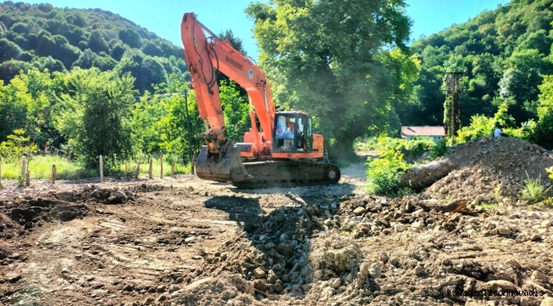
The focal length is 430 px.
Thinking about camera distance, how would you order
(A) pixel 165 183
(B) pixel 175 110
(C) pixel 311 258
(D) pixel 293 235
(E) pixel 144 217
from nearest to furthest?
(C) pixel 311 258
(D) pixel 293 235
(E) pixel 144 217
(A) pixel 165 183
(B) pixel 175 110

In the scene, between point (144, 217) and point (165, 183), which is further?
point (165, 183)

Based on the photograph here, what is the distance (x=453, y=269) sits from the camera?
4.10m

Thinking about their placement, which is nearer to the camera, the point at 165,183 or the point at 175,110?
the point at 165,183

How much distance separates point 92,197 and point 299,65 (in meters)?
15.3

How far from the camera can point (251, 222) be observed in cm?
816

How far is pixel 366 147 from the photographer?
48.0m

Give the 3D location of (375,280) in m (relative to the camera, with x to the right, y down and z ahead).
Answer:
(0.97, 1.24, 4.20)

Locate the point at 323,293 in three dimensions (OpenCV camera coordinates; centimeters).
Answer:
(46, 138, 421)

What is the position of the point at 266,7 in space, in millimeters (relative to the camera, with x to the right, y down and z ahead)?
(-662, -9872, 29078)

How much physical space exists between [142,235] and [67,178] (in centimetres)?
1066

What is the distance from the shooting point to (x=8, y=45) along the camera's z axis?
7712 centimetres

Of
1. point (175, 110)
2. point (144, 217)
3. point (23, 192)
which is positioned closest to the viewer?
point (144, 217)

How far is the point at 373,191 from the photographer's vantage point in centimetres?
1102

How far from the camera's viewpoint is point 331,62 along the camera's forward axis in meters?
23.4

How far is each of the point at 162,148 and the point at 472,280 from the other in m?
22.7

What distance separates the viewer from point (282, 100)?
75.5 feet

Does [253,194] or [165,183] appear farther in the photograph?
[165,183]

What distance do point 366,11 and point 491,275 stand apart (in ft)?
67.6

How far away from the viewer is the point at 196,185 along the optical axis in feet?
45.7

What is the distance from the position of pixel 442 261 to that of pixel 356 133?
21514 mm

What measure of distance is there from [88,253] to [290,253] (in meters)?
2.96

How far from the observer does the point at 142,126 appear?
22.8 m
